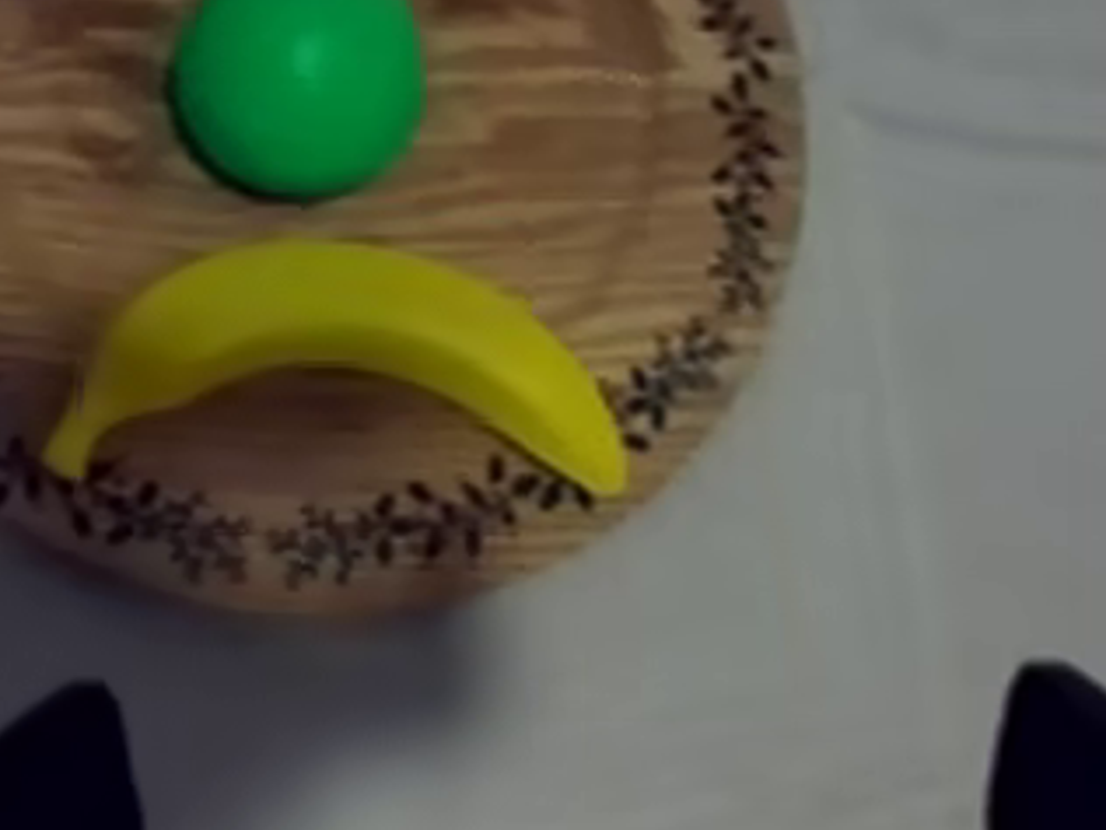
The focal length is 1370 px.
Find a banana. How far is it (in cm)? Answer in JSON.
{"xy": [281, 302], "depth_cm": 32.1}
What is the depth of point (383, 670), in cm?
35.4
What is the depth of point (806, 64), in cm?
43.3
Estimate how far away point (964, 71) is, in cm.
46.1
